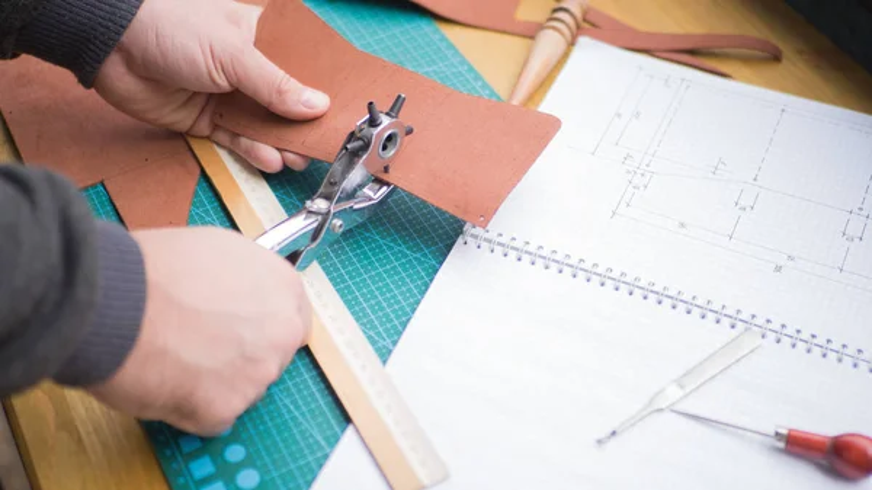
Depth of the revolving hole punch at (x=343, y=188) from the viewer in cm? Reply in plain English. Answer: Along the camera's viewing axis, the revolving hole punch at (x=343, y=188) is 68.7 centimetres out.
